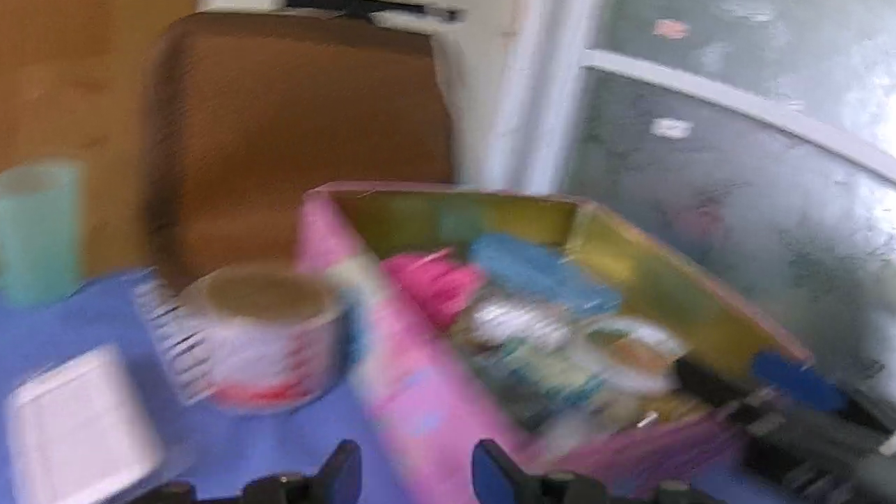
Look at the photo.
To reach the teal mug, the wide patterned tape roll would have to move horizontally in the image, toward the left.
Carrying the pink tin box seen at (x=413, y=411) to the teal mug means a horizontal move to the left in the frame.
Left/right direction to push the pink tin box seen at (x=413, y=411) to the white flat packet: left.
